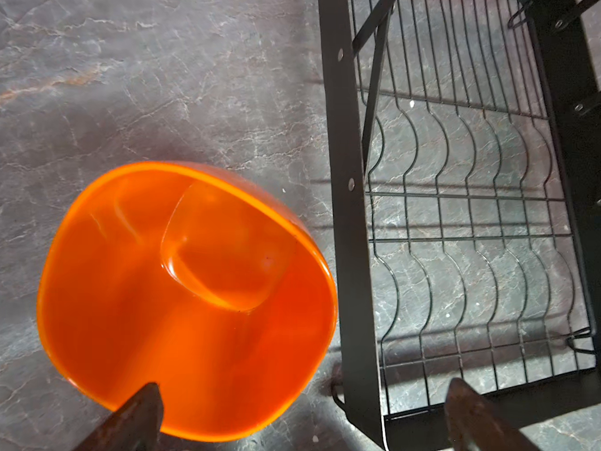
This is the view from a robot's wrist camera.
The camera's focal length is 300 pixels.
In this image, the dish rack at pixel column 346, row 237 sits on the gripper's right.
Looking down the gripper's axis, the fingertips are behind the tilted orange bowl at pixel column 184, row 302 by 8.6 centimeters.
The fingertips would come level with the dish rack at pixel column 346, row 237 after a forward move of 12.6 centimeters.
To reach the tilted orange bowl at pixel column 184, row 302, the hand has to go left.
